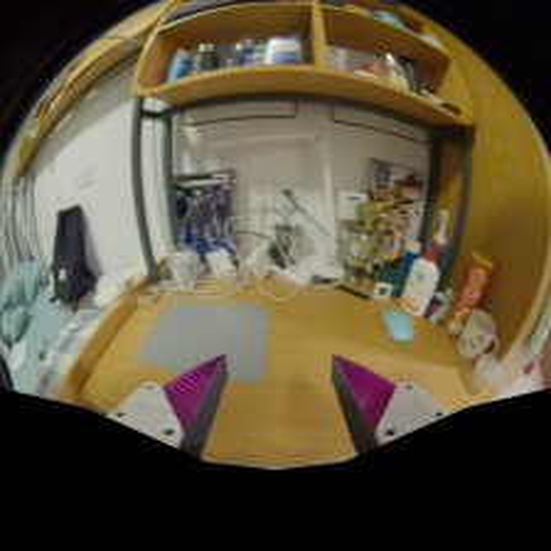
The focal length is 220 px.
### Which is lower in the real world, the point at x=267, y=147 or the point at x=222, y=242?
point at x=222, y=242

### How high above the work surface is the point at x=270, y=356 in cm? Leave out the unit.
0.0

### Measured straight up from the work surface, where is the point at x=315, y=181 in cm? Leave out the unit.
26.8

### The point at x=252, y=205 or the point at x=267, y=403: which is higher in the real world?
point at x=252, y=205

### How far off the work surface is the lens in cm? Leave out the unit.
32.8

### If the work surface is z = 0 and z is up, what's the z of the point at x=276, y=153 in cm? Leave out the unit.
35.3

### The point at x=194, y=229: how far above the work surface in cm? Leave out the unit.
13.1

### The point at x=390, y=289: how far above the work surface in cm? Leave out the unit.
2.7

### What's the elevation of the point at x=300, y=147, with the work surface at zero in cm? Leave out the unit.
37.6

